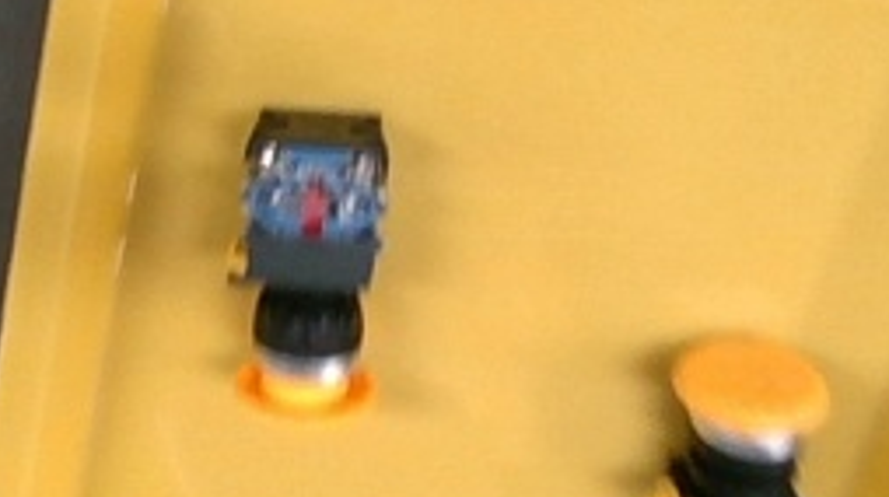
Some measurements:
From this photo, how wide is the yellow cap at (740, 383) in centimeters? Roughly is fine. around 4 cm
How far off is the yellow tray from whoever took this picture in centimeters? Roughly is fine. around 35 cm
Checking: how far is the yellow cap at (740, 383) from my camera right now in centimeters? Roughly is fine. around 35 cm
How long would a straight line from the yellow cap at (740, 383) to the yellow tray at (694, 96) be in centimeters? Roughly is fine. around 8 cm
